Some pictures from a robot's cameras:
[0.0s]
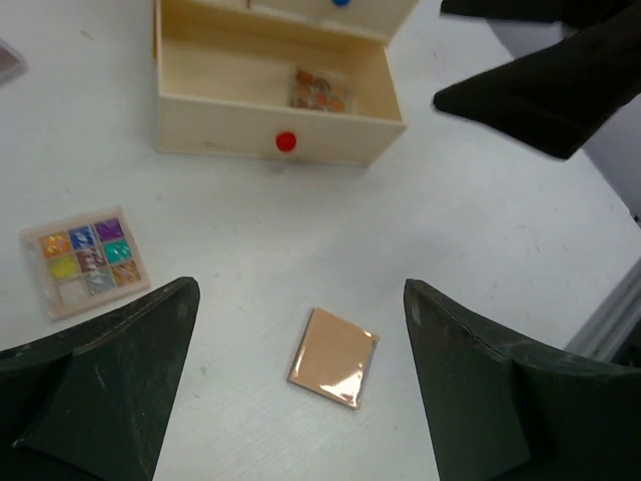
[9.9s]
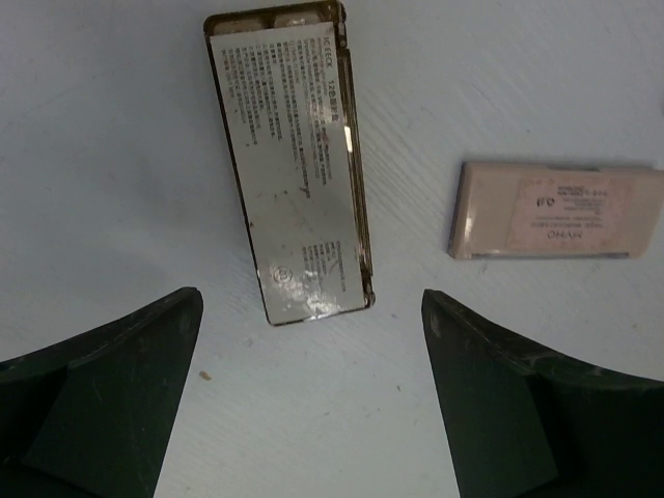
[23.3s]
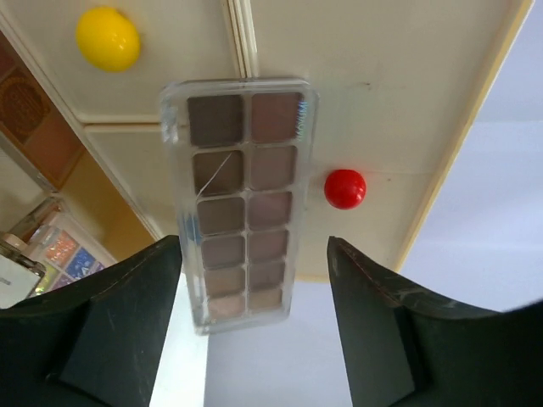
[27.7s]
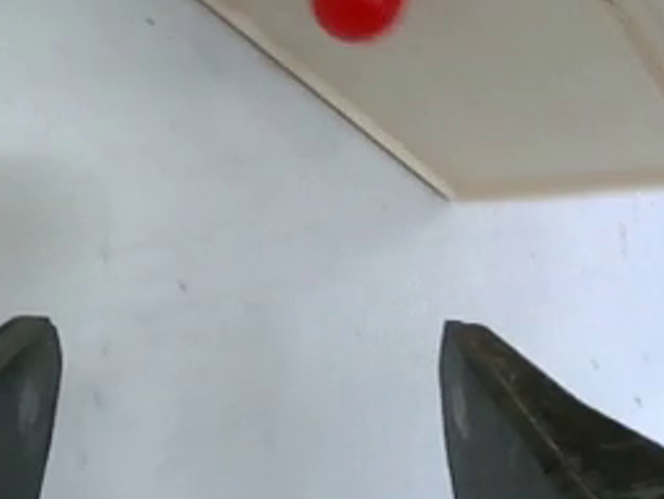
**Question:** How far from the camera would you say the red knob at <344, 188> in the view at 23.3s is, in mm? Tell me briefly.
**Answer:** About 152 millimeters.

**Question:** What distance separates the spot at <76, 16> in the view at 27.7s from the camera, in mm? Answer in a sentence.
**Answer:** I'd say 194 millimeters.

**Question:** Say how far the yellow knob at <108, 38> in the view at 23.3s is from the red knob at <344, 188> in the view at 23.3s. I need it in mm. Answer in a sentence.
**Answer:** My estimate is 108 millimeters.

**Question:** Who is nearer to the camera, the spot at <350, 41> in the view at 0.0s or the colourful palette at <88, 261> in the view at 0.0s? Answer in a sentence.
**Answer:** The colourful palette at <88, 261> in the view at 0.0s is nearer the lens.

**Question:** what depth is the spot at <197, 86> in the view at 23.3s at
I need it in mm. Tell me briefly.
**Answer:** Close to 113 millimeters.

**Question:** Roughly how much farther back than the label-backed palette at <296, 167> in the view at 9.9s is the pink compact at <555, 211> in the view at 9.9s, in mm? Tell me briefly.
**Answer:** 27 millimeters, approximately.

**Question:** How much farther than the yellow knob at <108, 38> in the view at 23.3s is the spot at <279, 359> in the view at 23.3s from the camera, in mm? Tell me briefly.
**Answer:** 525 millimeters more distance.

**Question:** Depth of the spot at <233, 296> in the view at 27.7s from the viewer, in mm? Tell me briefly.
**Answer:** Close to 229 millimeters.

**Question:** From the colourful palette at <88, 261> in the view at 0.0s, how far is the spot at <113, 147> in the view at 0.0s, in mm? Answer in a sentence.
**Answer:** They're about 105 millimeters apart.

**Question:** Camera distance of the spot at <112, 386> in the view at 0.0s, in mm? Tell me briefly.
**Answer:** About 90 millimeters from the camera.

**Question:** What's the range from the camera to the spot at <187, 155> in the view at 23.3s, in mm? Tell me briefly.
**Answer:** 123 millimeters, roughly.

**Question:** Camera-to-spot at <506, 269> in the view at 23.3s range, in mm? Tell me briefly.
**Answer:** Maybe 601 millimeters.

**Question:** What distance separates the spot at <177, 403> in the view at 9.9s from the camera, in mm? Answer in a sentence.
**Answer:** It's roughly 129 millimeters from the lens.

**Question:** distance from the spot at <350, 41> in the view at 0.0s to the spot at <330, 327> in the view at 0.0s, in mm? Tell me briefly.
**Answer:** Estimated: 329 millimeters.

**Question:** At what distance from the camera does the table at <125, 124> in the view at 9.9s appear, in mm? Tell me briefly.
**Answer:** 160 millimeters from the camera.

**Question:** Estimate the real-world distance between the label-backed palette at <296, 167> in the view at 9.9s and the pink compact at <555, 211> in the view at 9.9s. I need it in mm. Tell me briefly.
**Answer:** Around 125 millimeters.

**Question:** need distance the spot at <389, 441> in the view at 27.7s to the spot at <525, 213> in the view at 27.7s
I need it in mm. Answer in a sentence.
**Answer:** It comes to 121 millimeters.

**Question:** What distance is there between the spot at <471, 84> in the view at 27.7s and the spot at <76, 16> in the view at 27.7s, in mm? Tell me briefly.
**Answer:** 96 millimeters or so.

